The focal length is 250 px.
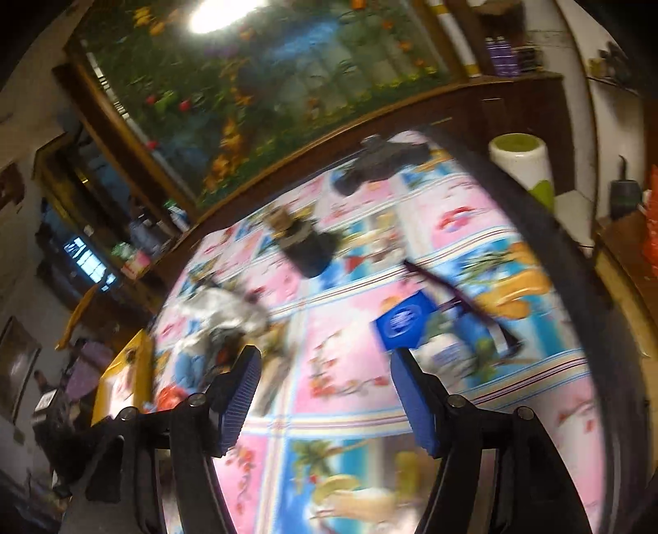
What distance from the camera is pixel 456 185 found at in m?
0.293

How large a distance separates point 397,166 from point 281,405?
414 millimetres

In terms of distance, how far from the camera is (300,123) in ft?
3.794

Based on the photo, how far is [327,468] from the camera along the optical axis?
0.511ft

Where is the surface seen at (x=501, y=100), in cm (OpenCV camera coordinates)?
(86.7, -90.3, 75.8)

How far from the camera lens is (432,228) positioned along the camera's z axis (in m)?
0.268

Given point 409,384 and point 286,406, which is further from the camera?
point 286,406

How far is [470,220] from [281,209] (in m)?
0.225

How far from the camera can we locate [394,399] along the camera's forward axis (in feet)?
0.563

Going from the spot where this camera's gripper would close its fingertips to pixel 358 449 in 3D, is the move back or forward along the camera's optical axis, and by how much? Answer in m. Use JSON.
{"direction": "forward", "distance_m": 0.028}

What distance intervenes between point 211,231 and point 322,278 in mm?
1512

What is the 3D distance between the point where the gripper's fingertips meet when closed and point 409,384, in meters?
0.053

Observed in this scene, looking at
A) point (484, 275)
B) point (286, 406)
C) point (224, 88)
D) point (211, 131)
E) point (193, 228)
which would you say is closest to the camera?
point (484, 275)

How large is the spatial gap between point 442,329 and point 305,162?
1.272 meters

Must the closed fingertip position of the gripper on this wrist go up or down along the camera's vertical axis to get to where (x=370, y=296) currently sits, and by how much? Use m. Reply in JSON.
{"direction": "up", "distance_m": 0.023}

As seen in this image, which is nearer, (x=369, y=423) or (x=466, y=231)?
(x=369, y=423)

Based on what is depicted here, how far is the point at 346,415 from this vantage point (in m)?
0.182

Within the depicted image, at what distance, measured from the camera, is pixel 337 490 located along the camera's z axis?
139 millimetres

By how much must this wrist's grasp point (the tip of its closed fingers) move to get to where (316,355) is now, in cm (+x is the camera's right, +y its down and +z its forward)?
(-0.9, 3.4, 11.3)

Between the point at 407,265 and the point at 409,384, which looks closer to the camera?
the point at 409,384

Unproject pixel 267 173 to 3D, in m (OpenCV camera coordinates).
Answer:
(-0.319, -0.610, 1.275)

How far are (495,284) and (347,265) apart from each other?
0.178 metres

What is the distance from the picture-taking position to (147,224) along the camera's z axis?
5.137 feet

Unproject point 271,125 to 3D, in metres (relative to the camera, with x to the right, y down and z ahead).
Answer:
(-0.295, -0.868, 1.169)

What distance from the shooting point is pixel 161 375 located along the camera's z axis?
0.391m

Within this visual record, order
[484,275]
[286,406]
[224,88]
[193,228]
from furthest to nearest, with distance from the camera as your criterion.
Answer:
[193,228] > [224,88] > [286,406] > [484,275]

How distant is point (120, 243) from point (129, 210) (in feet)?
1.092
